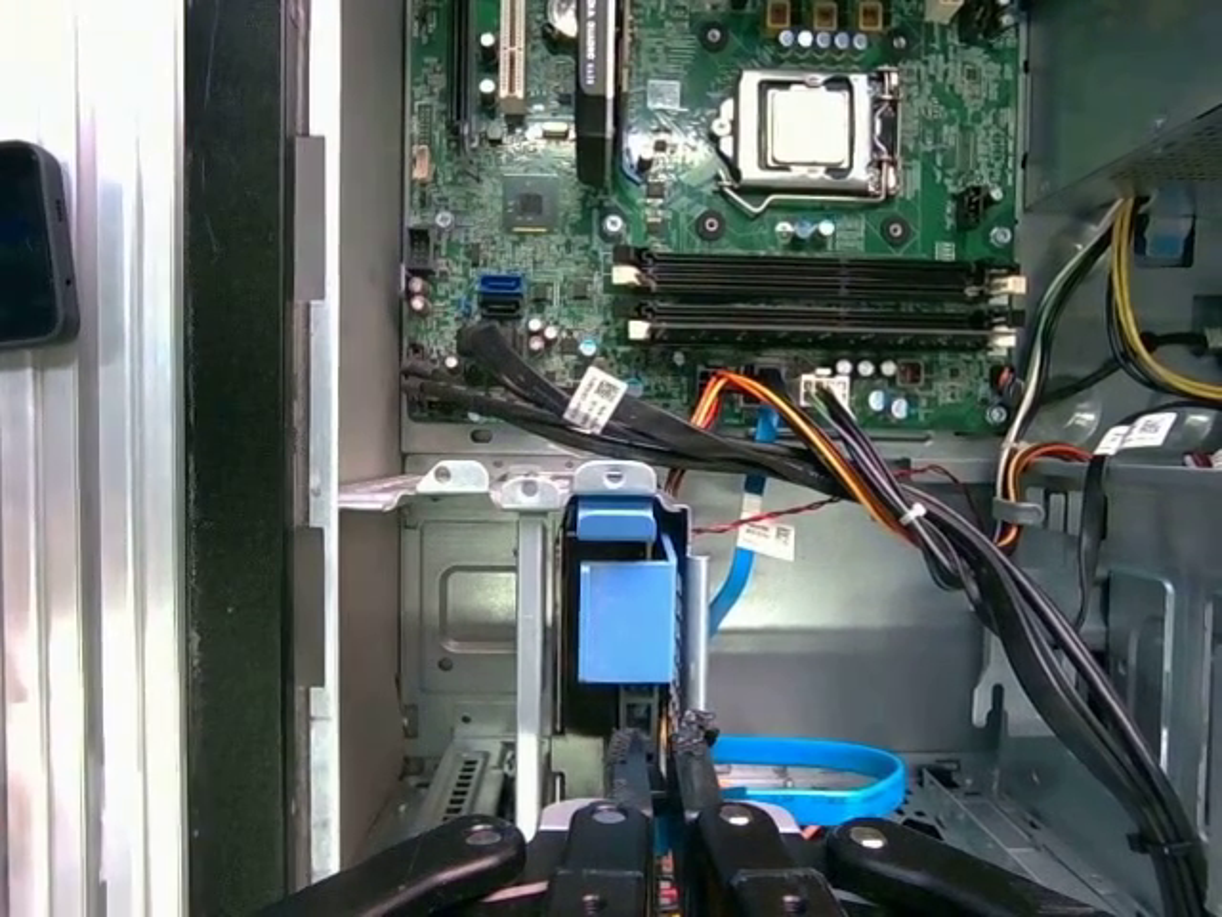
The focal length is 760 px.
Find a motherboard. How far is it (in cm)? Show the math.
Location: (673, 190)
Edge pixels: (407, 216), (1014, 216)
Apparent size = 1014 − 407 = 607 px
True size ≈ 24.4 cm
Depth = focal length × true size / apparent size = 760 × 24.4 / 607 = 30.6 cm
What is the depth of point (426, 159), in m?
0.293
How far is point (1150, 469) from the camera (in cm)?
22.5
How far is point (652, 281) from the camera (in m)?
0.287
